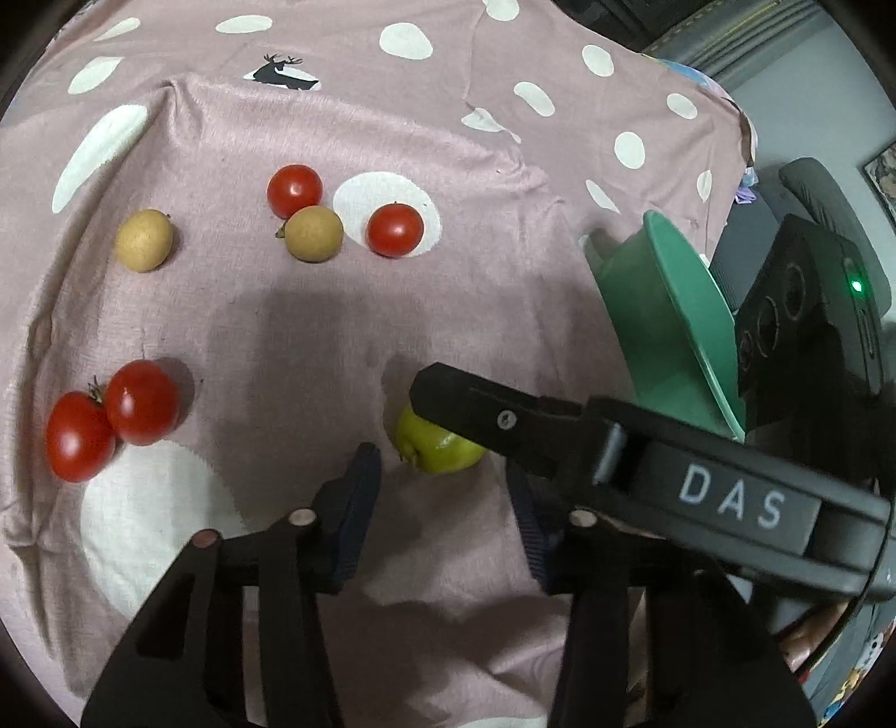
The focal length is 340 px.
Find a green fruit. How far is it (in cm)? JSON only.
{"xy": [427, 446], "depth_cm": 11.1}
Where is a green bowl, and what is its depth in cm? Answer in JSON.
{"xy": [673, 325], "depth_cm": 16.6}
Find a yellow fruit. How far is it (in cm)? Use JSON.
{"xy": [312, 233], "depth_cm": 12.7}
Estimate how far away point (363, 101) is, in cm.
20.5
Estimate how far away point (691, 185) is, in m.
0.452
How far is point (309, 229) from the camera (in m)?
0.126
